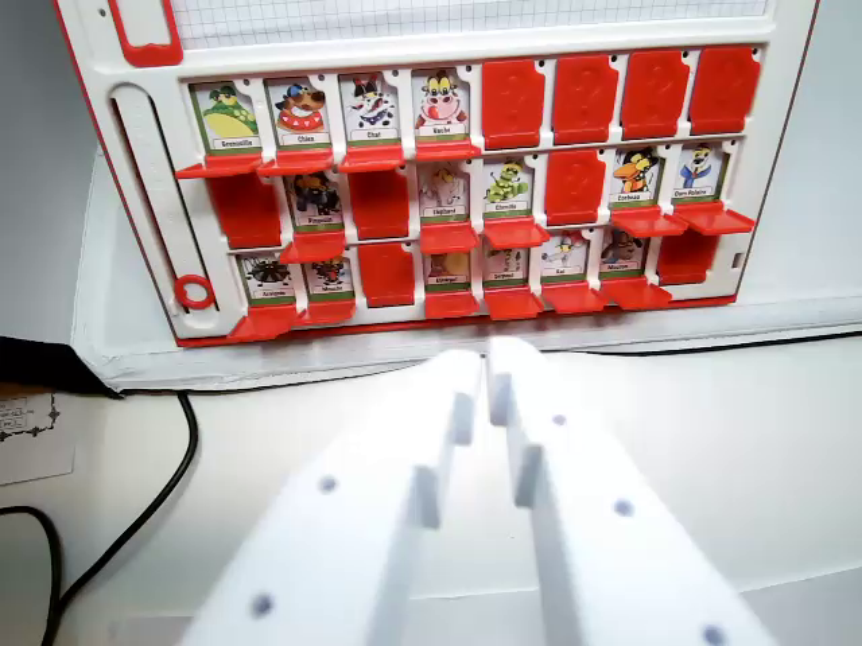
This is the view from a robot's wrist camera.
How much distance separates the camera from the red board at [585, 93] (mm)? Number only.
208

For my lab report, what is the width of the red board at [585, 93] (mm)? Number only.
26

